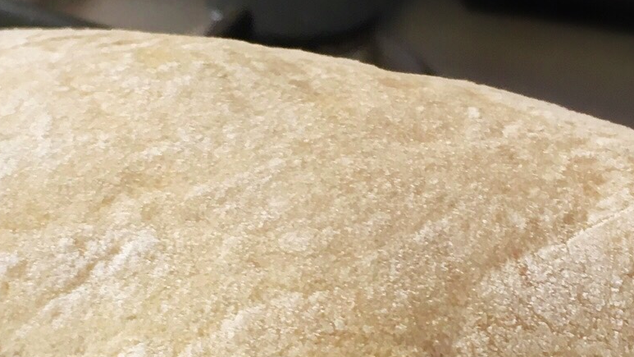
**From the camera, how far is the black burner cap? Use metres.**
0.545m

